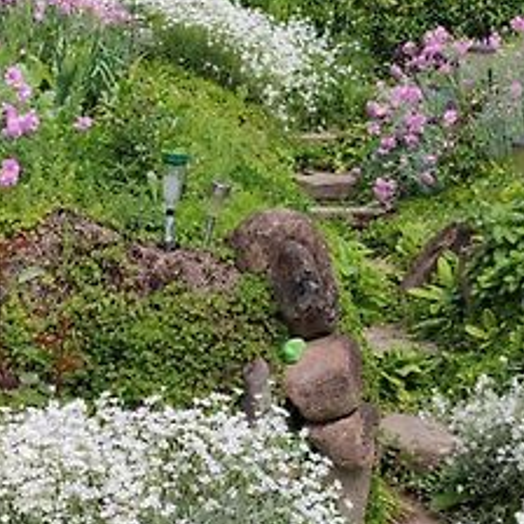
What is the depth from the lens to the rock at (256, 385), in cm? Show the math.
Edge pixels: (258, 357), (257, 418)
Physical size across the line of sight ≈ 24.1 cm
Size in the image = √((258 - 257)² + (418 - 357)²) = 61 px
Focal length ≈ 1470 px
Distance = focal length · physical size / size in the image = 1470 · 24.1 / 61 = 580.8 cm
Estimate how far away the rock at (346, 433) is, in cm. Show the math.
Edge pixels: (305, 428), (377, 428)
Physical size across the line of sight ≈ 28.2 cm
Size in the image = 377 - 305 = 72 px
Distance = focal length · physical size / size in the image = 1470 · 28.2 / 72 = 575.8 cm
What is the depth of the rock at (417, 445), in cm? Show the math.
Edge pixels: (378, 441), (455, 441)
Physical size across the line of sight ≈ 36.0 cm
Size in the image = 455 - 378 = 77 px
Distance = focal length · physical size / size in the image = 1470 · 36.0 / 77 = 687.3 cm
